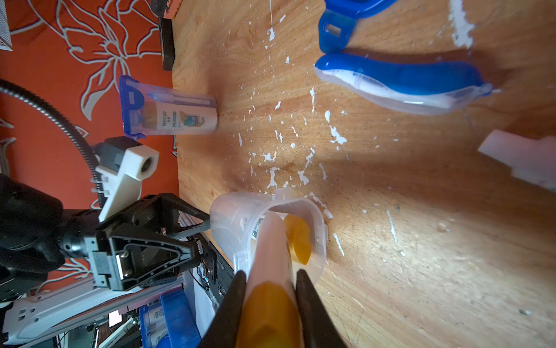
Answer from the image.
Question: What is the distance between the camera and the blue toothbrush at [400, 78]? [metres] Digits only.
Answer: 0.113

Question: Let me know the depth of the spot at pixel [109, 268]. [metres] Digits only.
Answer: 0.211

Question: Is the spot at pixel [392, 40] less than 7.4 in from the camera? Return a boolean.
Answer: true

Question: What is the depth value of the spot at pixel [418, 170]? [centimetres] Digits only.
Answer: 12.2

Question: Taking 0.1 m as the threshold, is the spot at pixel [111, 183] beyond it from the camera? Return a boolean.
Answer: true

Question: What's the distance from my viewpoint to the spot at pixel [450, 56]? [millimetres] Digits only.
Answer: 106

